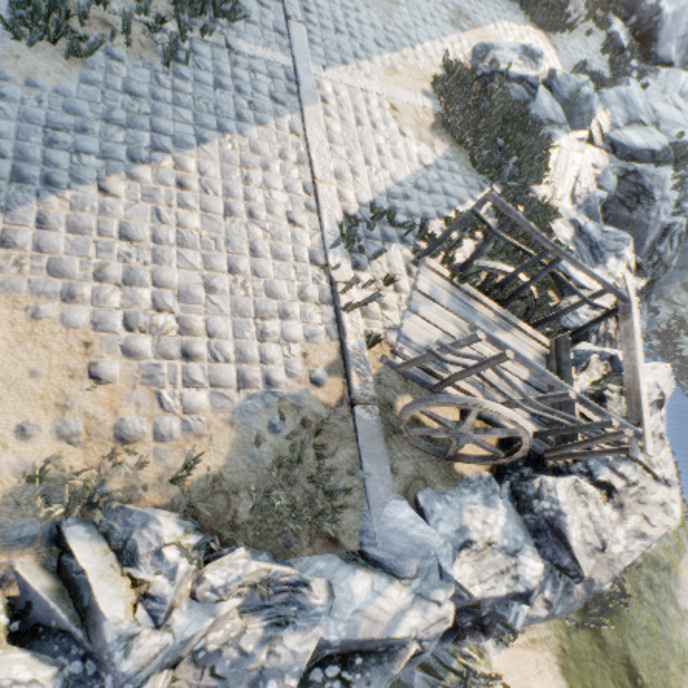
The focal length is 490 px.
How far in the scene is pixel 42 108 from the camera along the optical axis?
4.89 m

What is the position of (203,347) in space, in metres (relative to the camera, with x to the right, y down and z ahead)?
(-1.32, 0.03, 4.54)

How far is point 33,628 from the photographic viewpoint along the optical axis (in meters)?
3.14

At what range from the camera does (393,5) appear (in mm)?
9083

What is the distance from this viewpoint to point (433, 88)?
27.5 feet

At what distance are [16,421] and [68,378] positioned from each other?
0.49m

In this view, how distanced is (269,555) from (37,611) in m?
1.65

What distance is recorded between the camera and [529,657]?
1303 centimetres

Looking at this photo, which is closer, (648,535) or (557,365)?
(557,365)

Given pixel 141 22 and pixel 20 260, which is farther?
pixel 141 22

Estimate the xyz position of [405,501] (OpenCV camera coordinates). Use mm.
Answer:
(566, 1485, 4657)

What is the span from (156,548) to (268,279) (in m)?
2.84

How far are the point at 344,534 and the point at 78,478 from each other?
88.1 inches

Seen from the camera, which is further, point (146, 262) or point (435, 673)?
point (435, 673)

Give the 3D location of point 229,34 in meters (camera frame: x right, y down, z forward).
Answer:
(-1.57, -4.18, 6.71)

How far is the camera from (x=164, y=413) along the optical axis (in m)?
4.11

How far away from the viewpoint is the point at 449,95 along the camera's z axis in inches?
322

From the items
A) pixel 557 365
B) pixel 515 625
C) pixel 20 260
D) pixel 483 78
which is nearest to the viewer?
pixel 20 260

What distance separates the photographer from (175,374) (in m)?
4.30

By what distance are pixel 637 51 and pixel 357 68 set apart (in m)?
8.85

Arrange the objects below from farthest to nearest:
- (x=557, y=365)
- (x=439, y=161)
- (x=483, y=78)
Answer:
(x=483, y=78) > (x=439, y=161) > (x=557, y=365)

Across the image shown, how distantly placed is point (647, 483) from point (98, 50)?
8.06m

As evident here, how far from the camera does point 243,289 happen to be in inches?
197
